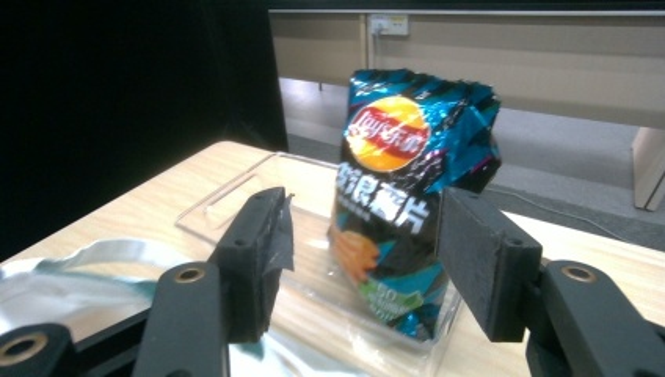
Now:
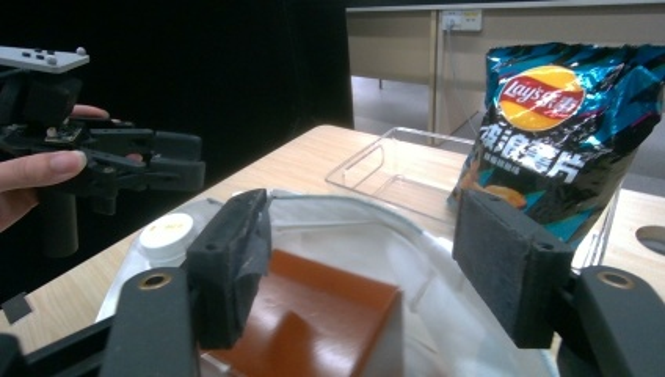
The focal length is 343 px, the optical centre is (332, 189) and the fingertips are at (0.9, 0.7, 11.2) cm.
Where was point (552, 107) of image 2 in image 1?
[399, 145]
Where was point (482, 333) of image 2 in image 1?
out of view
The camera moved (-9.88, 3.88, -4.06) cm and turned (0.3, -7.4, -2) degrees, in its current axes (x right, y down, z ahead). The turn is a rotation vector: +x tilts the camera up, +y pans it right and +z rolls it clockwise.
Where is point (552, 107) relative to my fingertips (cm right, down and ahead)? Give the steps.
In image 1: (399, 145)
Lens distortion: small
Corrected for the turn = (399, 145) rotated by (-0.3, 7.4, 2) degrees = (448, 149)
Shift in x = 448 - 552 = -104 px
Pixels from centre = 448 - 332 = 116 px
Depth = (focal length · move right - pixels from centre · move ahead) / shift = (343 · (-9.88) - 116 · (-4.06)) / (-104) = (-3388.84 - (-470.96)) / (-104) = -2917.88 / (-104) = 28.1 cm
Right of the camera ≈ 18.3 cm
Down from the camera ≈ -6.8 cm
Offset = (right, down, depth) - fingertips = (18.3, -6.8, 28.1) - (0.9, 0.7, 11.2) = (17.4, -7.5, 16.9) cm
Between the fingers? no
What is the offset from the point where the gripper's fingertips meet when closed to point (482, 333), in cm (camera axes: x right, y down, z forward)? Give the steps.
In image 1: out of view, so can't triangulate
Estimated depth ≈ 18.3 cm
Right of the camera ≈ 8.1 cm
Down from the camera ≈ 7.8 cm
Offset = (right, down, depth) - fingertips = (8.1, 7.8, 18.3) - (0.9, 0.7, 11.2) = (7.2, 7.1, 7.1) cm
Between the fingers? no
